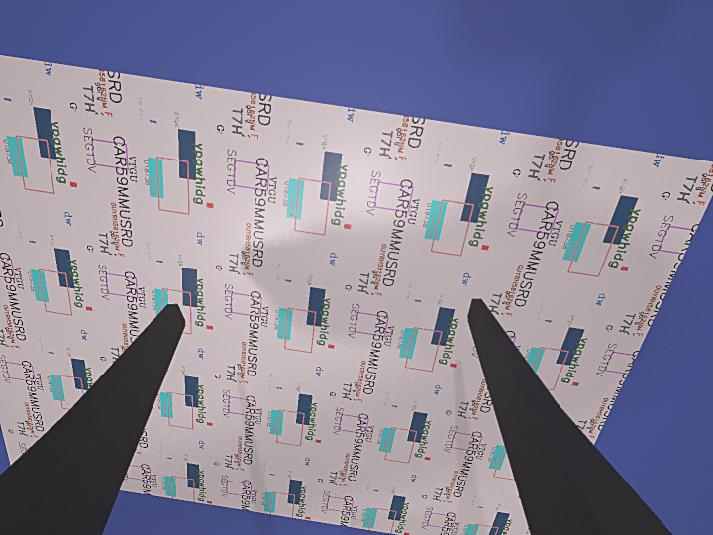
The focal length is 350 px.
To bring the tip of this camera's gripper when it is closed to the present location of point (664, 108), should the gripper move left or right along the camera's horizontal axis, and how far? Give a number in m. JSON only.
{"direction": "right", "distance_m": 0.115}

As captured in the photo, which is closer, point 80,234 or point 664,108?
point 664,108

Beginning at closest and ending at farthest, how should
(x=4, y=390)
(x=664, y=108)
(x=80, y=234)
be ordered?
(x=664, y=108) → (x=80, y=234) → (x=4, y=390)

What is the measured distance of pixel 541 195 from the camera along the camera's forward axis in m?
0.13

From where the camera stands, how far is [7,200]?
0.14 metres

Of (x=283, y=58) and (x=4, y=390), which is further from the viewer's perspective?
(x=4, y=390)

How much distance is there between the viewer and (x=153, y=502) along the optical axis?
19.5cm

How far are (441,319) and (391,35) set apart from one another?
108mm

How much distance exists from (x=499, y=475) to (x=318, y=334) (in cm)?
11.7

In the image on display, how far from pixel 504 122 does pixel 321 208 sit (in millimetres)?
73

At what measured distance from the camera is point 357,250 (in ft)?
0.46

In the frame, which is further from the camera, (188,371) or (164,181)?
(188,371)

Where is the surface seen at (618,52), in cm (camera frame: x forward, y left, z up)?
(11.4, -8.6, 7.1)

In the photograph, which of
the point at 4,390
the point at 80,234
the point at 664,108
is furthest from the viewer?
the point at 4,390

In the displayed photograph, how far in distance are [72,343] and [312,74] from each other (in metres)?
0.16

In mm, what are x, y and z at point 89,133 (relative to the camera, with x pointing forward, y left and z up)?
(131, 101, 51)

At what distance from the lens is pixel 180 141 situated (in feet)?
0.43

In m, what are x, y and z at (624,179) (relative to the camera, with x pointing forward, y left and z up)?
(0.126, -0.097, 0.032)

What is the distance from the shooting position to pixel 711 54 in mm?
112

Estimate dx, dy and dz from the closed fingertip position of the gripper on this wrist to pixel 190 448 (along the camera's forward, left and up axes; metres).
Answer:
(0.064, 0.076, -0.080)

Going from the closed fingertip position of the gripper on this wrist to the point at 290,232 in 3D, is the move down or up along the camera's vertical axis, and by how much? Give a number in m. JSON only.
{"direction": "up", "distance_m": 0.028}

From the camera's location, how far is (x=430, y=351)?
0.503ft

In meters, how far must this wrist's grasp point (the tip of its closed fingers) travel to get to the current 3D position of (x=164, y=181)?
0.08

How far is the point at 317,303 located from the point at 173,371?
0.08 m

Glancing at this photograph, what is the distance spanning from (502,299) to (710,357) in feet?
0.30

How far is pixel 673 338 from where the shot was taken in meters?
0.14

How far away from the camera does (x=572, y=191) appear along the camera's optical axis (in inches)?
5.05
